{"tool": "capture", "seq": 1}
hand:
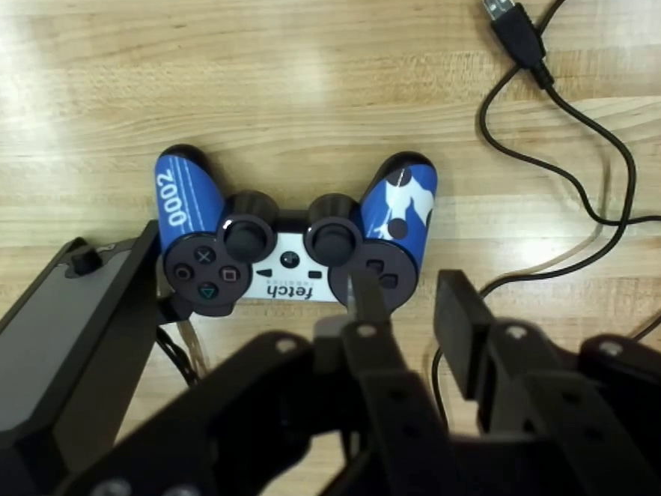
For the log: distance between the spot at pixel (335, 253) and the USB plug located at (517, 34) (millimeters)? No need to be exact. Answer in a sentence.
I'd say 140 mm.
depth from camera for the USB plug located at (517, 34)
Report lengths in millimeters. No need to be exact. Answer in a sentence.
I'd estimate 273 mm.
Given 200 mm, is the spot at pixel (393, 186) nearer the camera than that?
no
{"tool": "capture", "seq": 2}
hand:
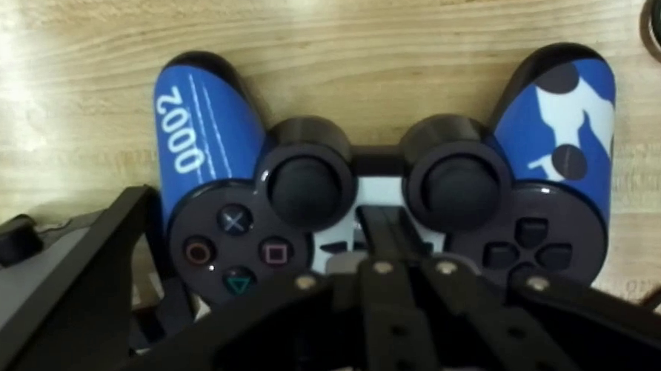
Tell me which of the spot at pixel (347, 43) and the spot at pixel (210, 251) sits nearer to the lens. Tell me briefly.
The spot at pixel (210, 251), it seems.
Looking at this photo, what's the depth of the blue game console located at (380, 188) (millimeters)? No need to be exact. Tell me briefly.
Close to 166 mm.
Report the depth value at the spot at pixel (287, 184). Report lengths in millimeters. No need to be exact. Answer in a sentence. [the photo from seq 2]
It's roughly 161 mm from the lens.
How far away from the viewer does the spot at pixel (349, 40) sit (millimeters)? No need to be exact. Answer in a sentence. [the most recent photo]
It's 201 mm away.
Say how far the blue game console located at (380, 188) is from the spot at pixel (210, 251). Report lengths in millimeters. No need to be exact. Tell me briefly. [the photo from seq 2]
approx 57 mm
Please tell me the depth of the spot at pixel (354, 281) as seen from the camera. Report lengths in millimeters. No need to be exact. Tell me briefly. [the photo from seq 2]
129 mm or so.
